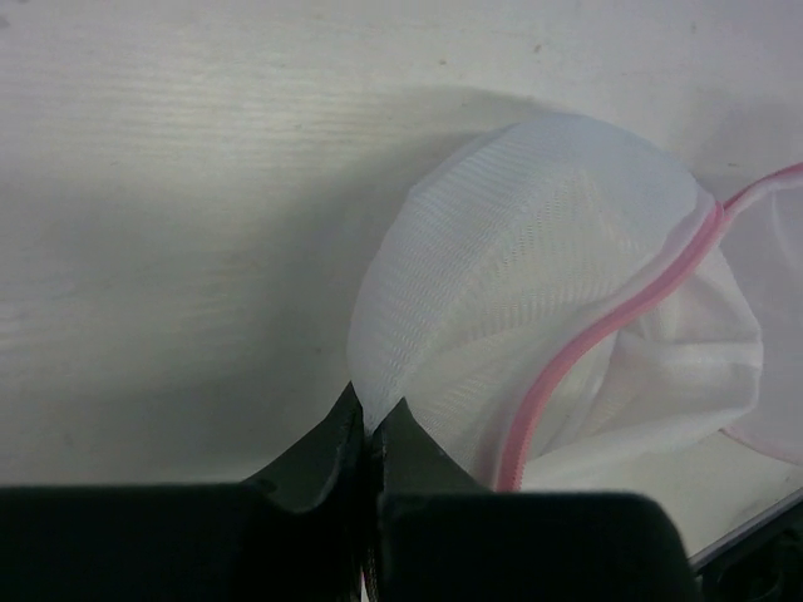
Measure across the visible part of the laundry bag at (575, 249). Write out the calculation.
Actual span ≈ 16.4 cm
Opposite edges: (575, 116), (575, 472)
Apparent span = 472 - 116 = 356 px
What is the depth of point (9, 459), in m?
0.124
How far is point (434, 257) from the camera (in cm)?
15.9
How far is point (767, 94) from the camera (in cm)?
27.0
